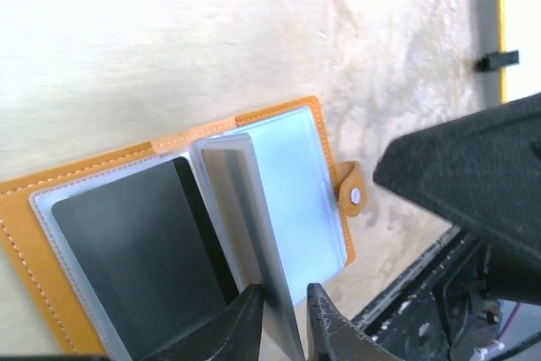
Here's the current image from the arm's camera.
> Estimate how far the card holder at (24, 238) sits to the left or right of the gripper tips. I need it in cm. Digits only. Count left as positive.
8.5
